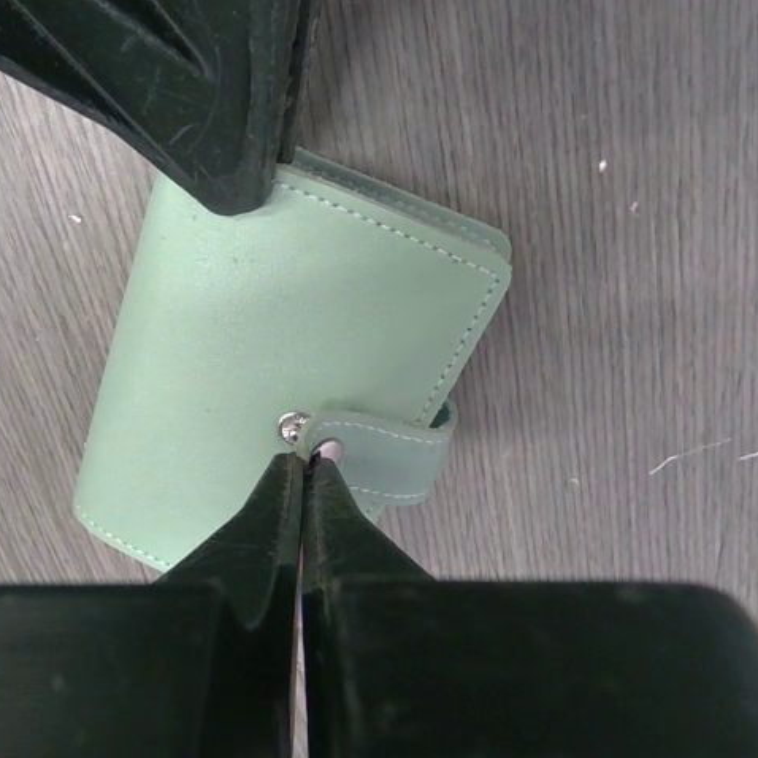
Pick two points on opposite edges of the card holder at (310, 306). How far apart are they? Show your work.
Actual size: about 7.8 cm
Opposite edges: (119, 319), (449, 440)
Size in the image = sqrt((449 - 119)^2 + (440 - 319)^2) = 351 px
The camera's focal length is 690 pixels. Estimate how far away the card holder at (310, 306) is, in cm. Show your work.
Distance = focal length * actual size / size in the image = 690 * 7.8 / 351 = 15.3 cm
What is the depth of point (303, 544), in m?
0.098
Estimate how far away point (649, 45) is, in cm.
13.5
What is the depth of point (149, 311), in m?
0.147
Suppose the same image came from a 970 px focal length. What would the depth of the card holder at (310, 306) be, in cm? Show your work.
Distance = focal length * actual size / size in the image = 970 * 7.8 / 351 = 21.6 cm
